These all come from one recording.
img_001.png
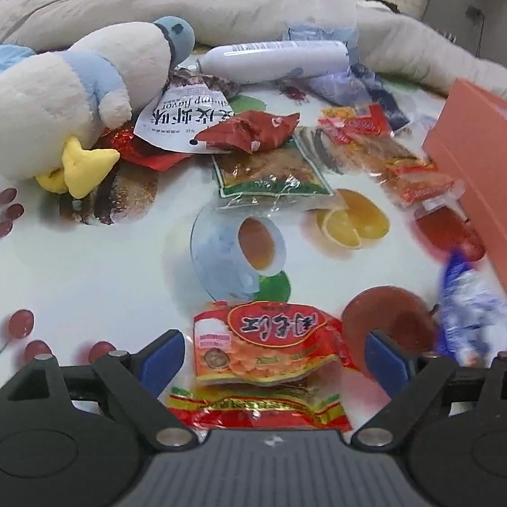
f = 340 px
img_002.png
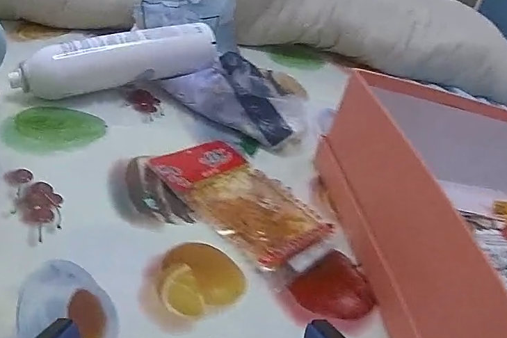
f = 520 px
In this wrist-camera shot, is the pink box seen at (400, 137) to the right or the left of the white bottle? right
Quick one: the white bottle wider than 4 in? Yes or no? no
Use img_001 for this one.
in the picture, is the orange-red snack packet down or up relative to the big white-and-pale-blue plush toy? down
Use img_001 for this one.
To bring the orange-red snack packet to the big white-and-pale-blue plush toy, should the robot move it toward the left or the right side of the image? left
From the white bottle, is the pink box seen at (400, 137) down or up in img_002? down
